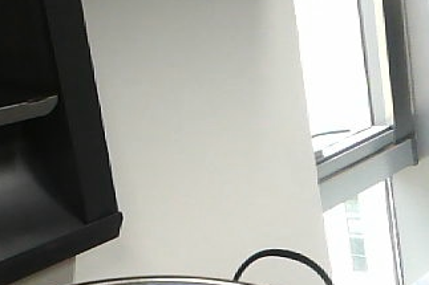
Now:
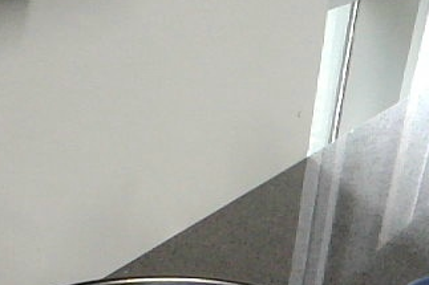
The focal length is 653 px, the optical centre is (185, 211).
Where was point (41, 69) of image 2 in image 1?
out of view
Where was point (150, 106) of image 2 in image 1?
out of view
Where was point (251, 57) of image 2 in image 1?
[262, 277]
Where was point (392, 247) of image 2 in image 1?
out of view
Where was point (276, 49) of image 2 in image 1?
[284, 265]
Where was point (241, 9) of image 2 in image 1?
[242, 246]
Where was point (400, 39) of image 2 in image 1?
out of view
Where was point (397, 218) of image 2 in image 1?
out of view
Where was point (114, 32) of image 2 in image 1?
out of view
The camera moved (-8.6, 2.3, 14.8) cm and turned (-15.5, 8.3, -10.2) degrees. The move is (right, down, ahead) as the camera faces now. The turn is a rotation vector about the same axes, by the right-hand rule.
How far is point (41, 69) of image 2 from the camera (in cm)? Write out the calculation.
Same point in image 1: out of view, so can't triangulate
Depth by eye ≈ 45.4 cm
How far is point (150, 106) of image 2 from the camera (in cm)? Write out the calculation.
Same point in image 1: out of view, so can't triangulate
Depth by eye ≈ 56.1 cm
